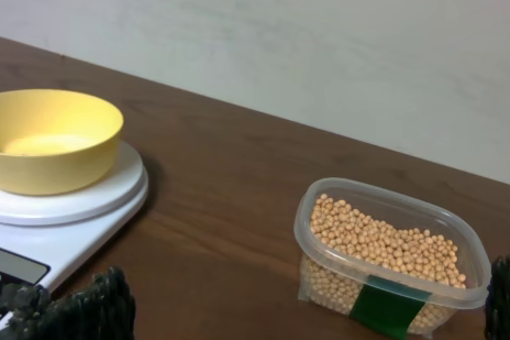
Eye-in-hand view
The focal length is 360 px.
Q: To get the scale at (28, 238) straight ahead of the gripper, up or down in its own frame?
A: In the end effector's frame, the vertical direction toward the scale at (28, 238) is down.
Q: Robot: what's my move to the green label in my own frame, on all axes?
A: The fingertips need to go 2.5 inches right, 5.4 inches down and 5.4 inches forward.
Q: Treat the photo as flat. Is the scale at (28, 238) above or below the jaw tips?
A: The scale at (28, 238) appears above the jaw tips in the photo.
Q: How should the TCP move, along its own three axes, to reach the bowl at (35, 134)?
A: Measured from the fingertips in the end effector's frame, the bowl at (35, 134) lies 9.9 inches left, 1.2 inches down and 9.6 inches forward.
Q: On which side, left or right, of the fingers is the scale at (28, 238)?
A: Left, as far as I can tell.
